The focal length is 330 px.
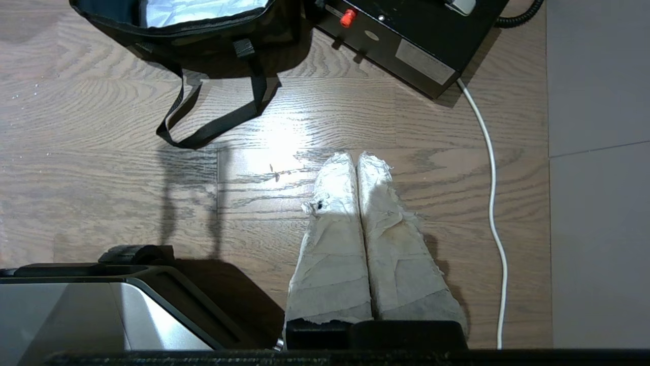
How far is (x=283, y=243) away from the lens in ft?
1.96

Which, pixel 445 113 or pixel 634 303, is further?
pixel 445 113

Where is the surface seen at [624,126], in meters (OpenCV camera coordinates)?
(0.402, -0.077, 0.436)

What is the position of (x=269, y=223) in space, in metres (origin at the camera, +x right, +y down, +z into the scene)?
(-0.102, 0.073, 0.599)

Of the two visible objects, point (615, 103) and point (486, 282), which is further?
point (486, 282)

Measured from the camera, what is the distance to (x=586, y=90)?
49.7 cm

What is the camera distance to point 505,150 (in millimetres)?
582

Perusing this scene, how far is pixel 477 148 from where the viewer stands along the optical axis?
585 mm

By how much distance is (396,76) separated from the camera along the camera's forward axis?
597 millimetres

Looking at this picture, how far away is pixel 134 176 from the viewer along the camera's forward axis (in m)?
0.61

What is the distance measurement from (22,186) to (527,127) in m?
0.94

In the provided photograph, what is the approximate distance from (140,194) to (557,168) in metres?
0.75

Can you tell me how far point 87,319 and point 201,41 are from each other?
396 mm

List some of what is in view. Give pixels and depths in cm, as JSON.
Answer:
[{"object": "bag", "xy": [202, 31], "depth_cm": 45.6}]

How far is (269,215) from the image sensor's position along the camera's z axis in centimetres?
59.9

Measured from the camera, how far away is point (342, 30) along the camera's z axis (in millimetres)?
553

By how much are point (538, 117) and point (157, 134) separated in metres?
0.69

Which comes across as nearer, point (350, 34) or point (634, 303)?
point (634, 303)
